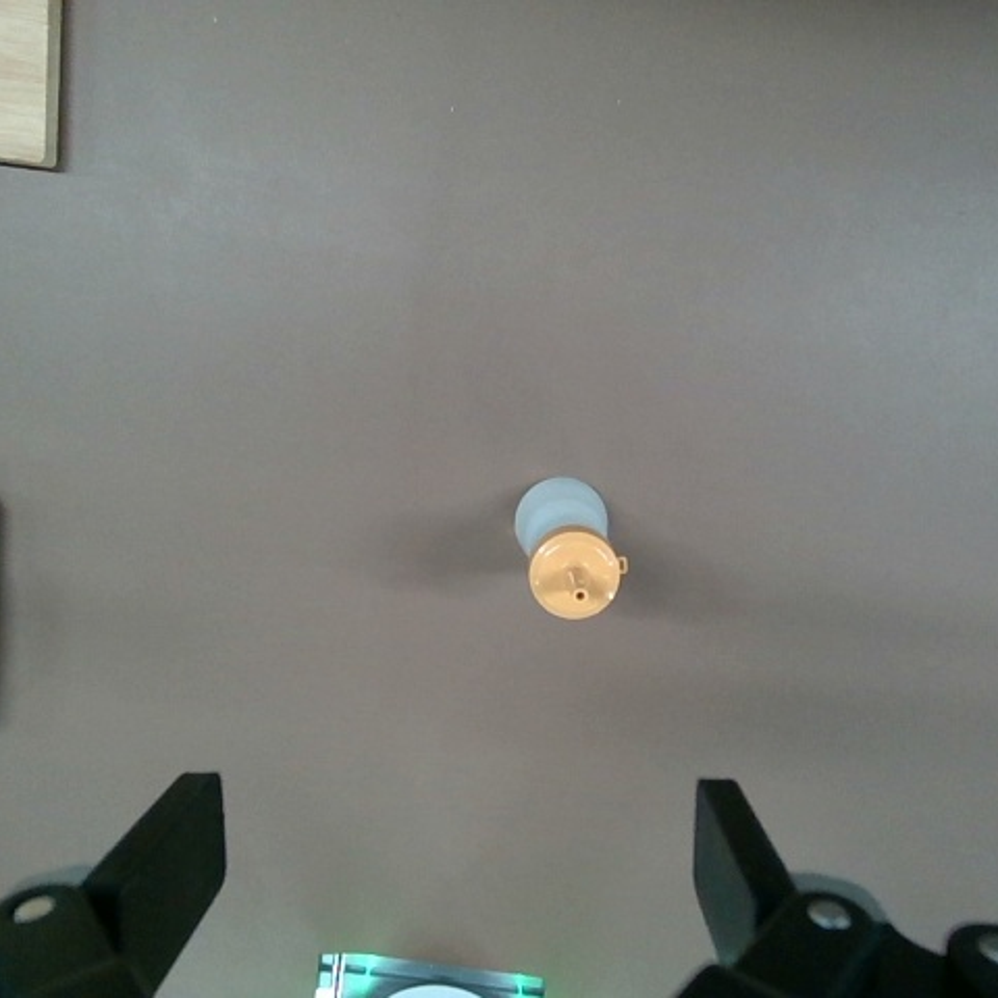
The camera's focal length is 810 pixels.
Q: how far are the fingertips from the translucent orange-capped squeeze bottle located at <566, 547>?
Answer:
30.6 centimetres.
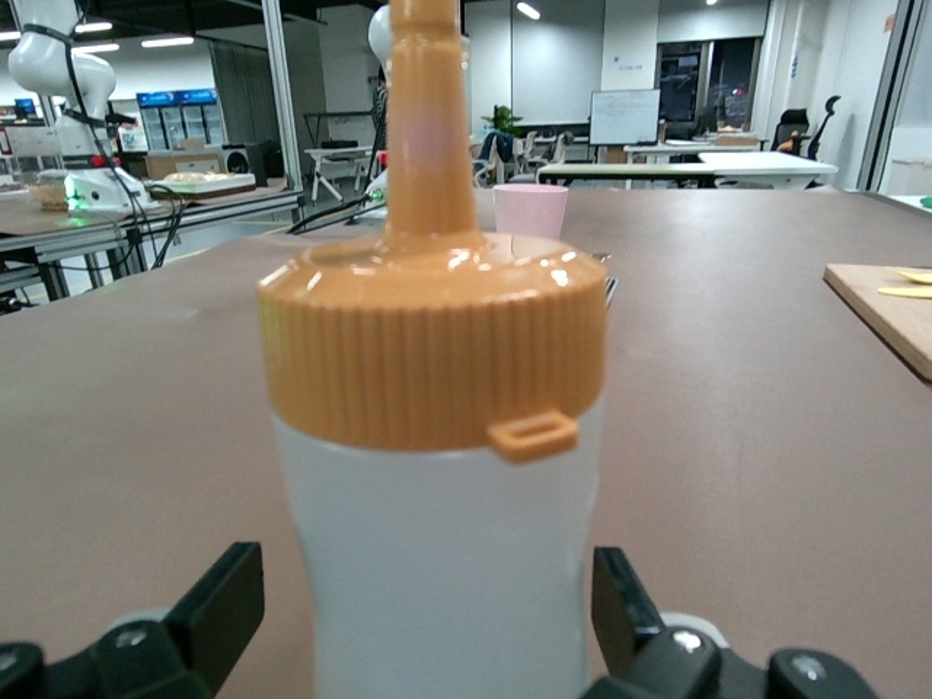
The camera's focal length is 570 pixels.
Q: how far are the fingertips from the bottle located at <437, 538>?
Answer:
6.9 centimetres.
